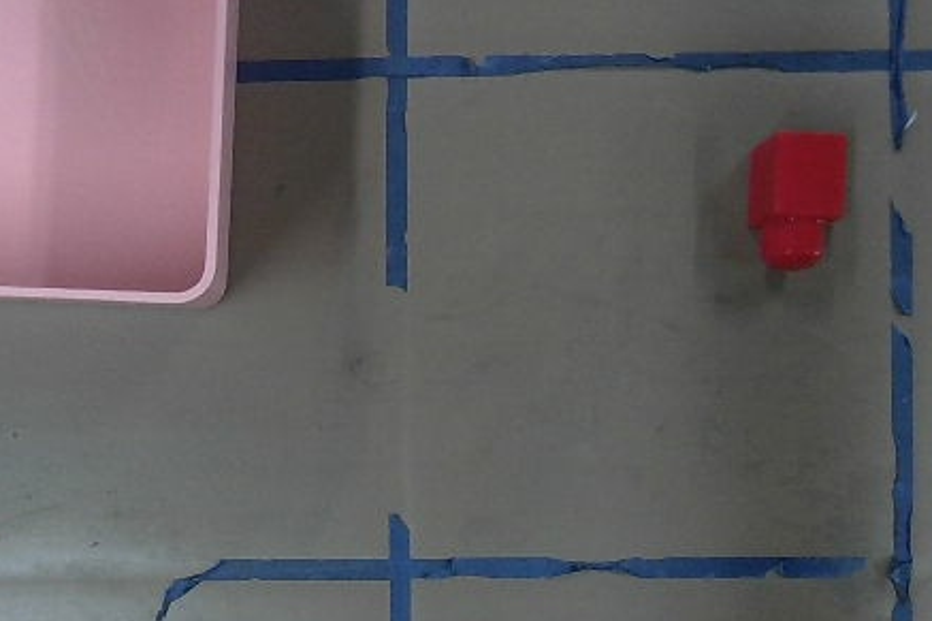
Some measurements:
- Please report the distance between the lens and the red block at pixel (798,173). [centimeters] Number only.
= 43.7
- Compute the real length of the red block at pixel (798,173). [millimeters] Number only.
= 60
